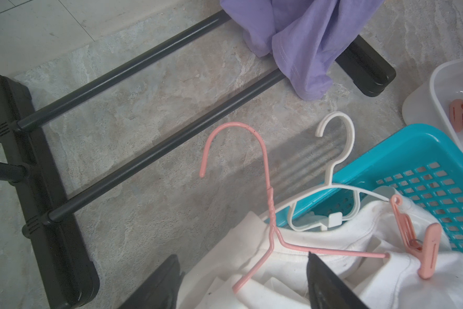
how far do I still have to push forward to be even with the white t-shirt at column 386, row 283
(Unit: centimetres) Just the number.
4.0
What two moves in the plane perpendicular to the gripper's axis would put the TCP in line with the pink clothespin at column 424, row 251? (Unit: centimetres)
right: 17.3 and down: 6.1
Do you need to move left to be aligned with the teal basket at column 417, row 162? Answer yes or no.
No
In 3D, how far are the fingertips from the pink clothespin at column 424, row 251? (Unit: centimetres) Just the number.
19.0
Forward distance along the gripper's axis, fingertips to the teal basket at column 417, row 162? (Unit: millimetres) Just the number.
125
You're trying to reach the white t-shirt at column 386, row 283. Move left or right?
right
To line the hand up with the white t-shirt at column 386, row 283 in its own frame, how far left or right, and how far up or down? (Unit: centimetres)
right: 14.0 and down: 9.1
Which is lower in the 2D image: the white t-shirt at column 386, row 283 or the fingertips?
The white t-shirt at column 386, row 283
